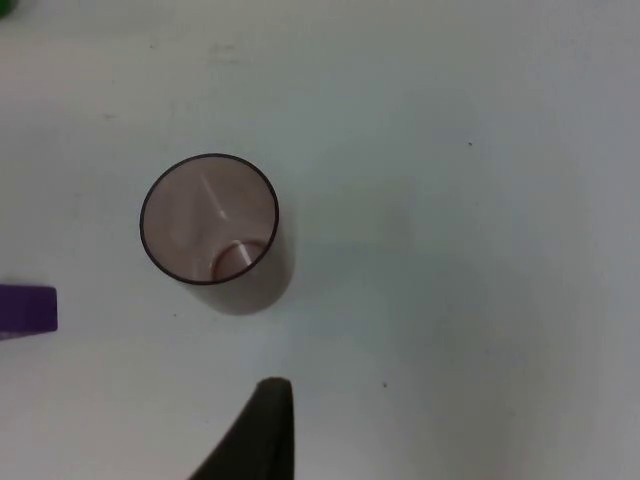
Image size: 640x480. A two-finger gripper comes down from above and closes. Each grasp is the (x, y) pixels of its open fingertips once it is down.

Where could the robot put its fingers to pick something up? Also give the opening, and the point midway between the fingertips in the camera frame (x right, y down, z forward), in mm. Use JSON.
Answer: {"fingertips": [[148, 282], [293, 196]], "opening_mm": 90, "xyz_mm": [-52, -10, 327]}

